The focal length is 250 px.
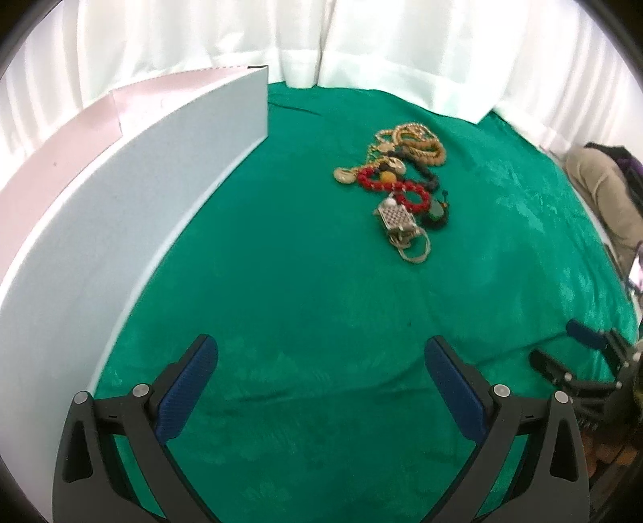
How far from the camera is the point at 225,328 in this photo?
0.131m

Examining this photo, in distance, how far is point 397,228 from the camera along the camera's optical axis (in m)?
0.173

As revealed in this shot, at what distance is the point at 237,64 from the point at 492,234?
51.0 cm

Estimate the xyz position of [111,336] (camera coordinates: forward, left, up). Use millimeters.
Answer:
(112, 132, -45)

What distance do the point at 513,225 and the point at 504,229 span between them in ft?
0.077

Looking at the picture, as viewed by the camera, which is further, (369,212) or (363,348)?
(369,212)

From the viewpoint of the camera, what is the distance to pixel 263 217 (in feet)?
0.594

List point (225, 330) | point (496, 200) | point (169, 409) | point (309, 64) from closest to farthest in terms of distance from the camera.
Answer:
point (169, 409)
point (225, 330)
point (496, 200)
point (309, 64)

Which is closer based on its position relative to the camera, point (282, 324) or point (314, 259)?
point (282, 324)

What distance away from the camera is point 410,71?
345mm

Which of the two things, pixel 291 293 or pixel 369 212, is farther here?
pixel 369 212

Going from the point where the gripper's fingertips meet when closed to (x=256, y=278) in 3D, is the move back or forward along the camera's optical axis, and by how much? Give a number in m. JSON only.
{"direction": "forward", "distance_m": 0.021}

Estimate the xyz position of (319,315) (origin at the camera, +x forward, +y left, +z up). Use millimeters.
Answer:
(142, -1, -28)

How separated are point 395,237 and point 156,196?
16.9 cm

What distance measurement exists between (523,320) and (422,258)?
0.338 ft

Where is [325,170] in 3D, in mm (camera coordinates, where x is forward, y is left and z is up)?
(223, -6, 91)

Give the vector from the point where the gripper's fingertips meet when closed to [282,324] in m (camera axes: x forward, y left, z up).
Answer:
(0.006, 0.020, 0.002)

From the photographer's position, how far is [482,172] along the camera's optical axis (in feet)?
0.873

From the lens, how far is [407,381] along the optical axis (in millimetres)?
122

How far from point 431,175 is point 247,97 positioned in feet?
0.663

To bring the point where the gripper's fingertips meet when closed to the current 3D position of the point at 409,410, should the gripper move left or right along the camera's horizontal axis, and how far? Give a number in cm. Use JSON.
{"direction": "right", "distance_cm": 5.0}

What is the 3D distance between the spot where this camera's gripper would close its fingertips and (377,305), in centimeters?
4.2

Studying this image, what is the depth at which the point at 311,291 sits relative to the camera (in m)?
0.150

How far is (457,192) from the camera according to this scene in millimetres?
231

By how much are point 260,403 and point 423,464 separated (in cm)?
9.5

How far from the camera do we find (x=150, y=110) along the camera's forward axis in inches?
8.70

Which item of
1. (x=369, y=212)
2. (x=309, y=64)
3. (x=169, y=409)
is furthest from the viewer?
(x=309, y=64)
